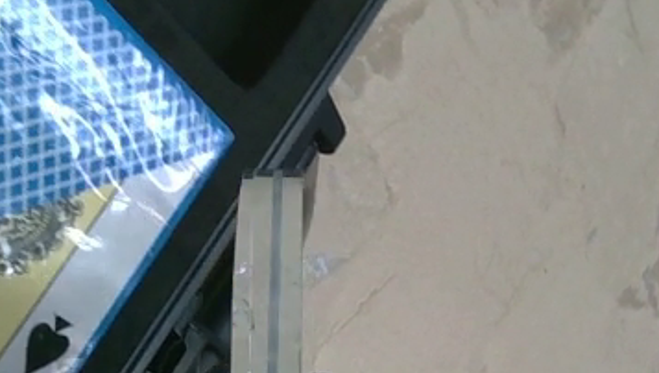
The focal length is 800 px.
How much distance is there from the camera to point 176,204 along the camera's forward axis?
16.8cm

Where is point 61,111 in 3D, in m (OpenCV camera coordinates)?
(-0.050, -0.014, 0.149)

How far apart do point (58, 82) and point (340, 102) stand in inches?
5.75

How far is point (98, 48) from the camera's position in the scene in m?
0.15

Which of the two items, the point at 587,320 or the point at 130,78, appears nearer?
the point at 130,78

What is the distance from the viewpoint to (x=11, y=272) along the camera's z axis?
144 mm

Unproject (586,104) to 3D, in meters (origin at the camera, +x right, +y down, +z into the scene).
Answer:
(0.125, -0.039, 0.395)

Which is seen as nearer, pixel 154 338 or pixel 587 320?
pixel 154 338

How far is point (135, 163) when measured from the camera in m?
0.16

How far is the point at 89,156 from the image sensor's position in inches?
6.04

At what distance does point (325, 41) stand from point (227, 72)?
0.03m

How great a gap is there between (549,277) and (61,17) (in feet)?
0.98

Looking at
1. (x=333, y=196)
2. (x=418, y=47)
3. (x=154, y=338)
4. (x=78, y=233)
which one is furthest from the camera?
(x=418, y=47)

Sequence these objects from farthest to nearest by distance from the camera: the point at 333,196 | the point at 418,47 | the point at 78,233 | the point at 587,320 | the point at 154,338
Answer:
the point at 587,320 > the point at 418,47 > the point at 333,196 > the point at 154,338 > the point at 78,233

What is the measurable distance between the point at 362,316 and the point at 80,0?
0.18 meters

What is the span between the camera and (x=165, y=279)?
176 millimetres

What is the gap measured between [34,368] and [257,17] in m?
0.10

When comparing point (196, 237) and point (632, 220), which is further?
point (632, 220)

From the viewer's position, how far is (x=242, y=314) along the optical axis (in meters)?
0.12

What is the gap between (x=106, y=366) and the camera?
0.17 meters

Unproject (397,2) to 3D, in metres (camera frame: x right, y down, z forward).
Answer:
(0.025, -0.067, 0.298)

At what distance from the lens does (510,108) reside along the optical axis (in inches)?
13.86

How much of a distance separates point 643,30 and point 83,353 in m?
0.36
